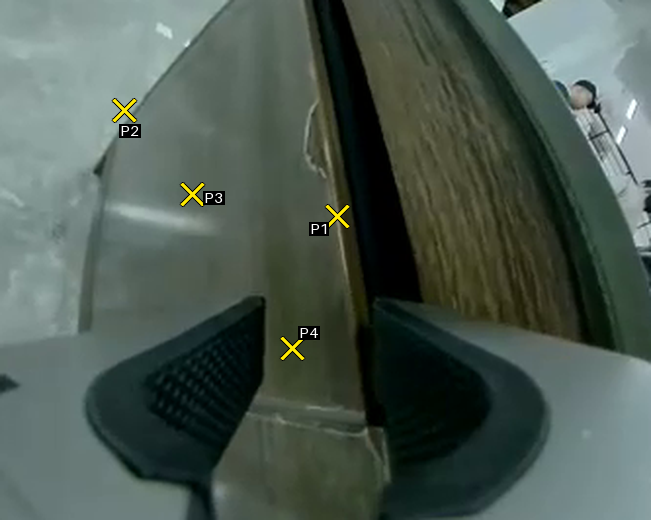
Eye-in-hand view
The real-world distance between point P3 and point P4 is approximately 155 mm.
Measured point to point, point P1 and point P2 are 855 mm apart.
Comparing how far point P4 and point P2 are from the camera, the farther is point P2.
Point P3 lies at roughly 228 mm from the camera.
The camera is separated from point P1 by 134 mm.
